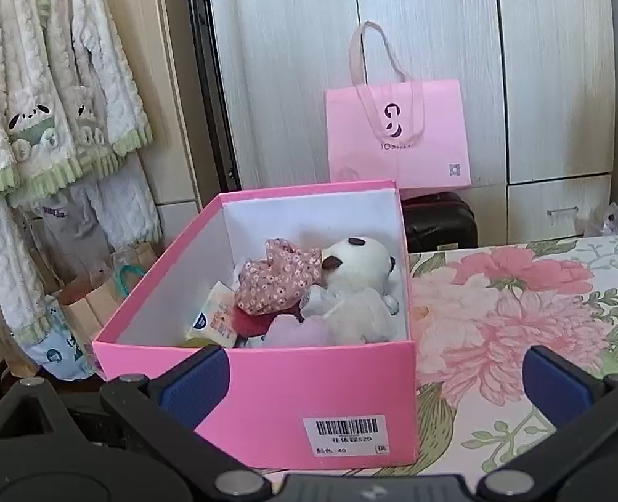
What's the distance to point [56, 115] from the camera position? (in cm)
Somewhere near 88.4 centimeters.
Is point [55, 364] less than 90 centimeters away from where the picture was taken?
No
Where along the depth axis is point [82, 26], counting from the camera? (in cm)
The depth is 94.6 centimeters.
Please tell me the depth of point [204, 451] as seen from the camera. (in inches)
It's roughly 2.8 inches from the lens.
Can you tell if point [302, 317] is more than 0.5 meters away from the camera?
No
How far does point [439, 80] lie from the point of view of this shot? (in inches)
The depth is 38.5 inches.
